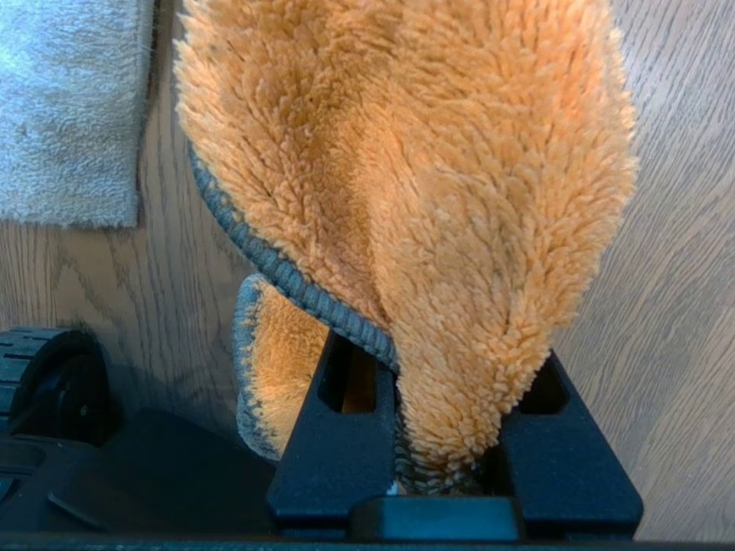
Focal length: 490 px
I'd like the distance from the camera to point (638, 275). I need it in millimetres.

450

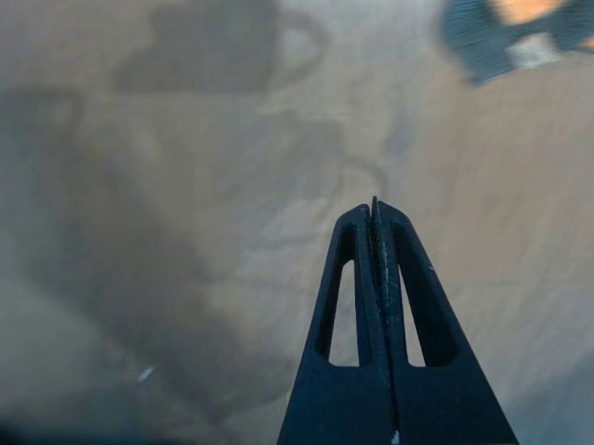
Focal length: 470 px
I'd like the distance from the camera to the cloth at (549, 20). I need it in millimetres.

270

